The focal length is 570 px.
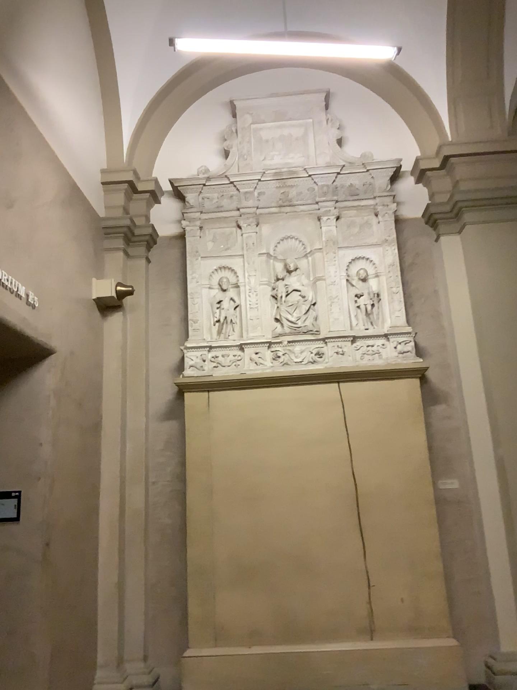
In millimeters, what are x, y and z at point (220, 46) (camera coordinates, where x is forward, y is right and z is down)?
(3838, -244, -1947)

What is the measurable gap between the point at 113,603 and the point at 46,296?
8.52 ft

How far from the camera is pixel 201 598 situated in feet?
15.8

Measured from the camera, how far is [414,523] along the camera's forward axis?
4.84m

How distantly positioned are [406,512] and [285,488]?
1041 millimetres

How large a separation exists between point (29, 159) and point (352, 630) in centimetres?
431

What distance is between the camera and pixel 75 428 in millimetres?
4375

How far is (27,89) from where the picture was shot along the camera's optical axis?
391 centimetres

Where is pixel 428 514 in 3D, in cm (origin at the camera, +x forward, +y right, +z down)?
(486, 144, 150)

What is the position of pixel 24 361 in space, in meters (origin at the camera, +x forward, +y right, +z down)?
(4.08, -1.66, 0.17)

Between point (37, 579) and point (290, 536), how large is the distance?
6.70 ft

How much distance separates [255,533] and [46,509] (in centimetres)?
178

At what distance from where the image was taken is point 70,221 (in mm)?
4617

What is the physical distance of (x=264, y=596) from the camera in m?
4.75

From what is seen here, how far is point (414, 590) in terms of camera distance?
4703 mm

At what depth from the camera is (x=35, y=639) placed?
3680mm

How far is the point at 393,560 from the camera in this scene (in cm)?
477
